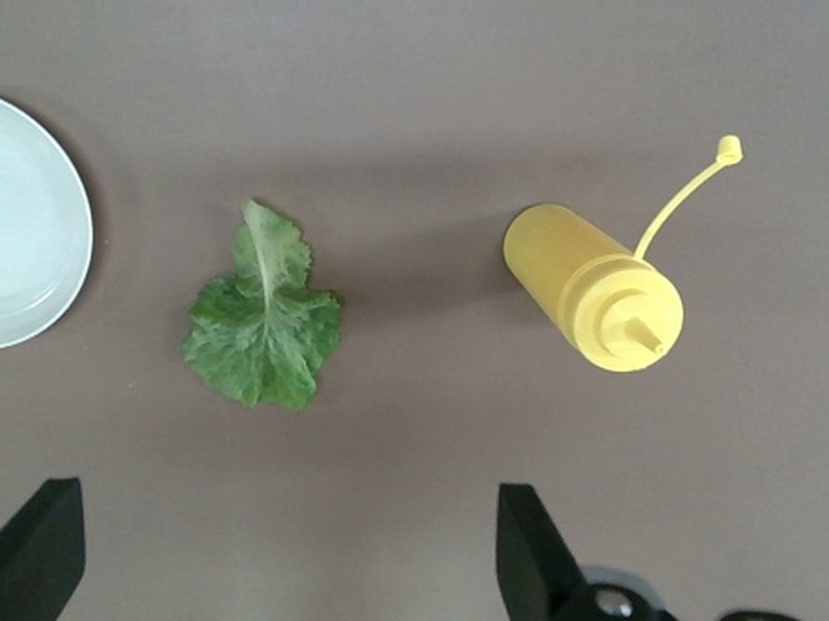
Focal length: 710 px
Would the yellow squeeze bottle remain out ahead of the end effector after it moves 34 centimetres forward?
A) No B) Yes
A)
In the gripper frame, what is the left/right and up/down move toward the yellow squeeze bottle?
A) right by 15.8 centimetres / up by 0.2 centimetres B) left by 15.8 centimetres / up by 0.2 centimetres
A)
Looking down from my wrist, is the leaf off to my left?
A) Yes B) No
A)
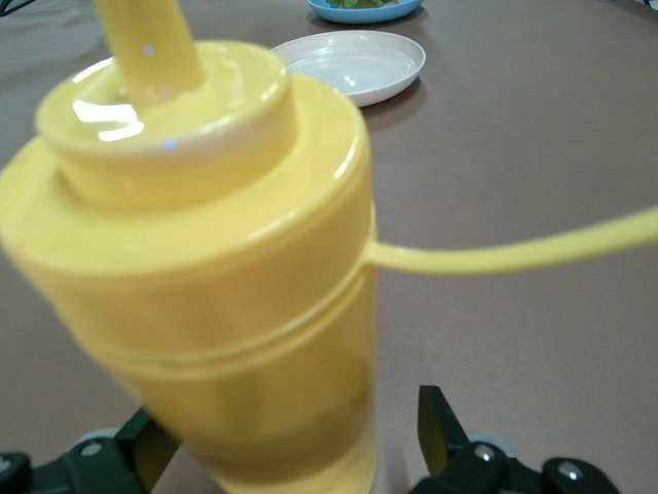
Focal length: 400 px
Would the cream-white plate at x=371, y=66 remain out ahead of the end effector after it moves 50 centimetres forward?
A) Yes B) No
B)
In the gripper frame, what is the left/right and up/down move toward the cream-white plate at x=371, y=66?
A) right by 6.3 centimetres / down by 24.3 centimetres B) left by 6.3 centimetres / up by 24.3 centimetres C) right by 6.3 centimetres / up by 24.3 centimetres D) left by 6.3 centimetres / down by 24.3 centimetres
C)
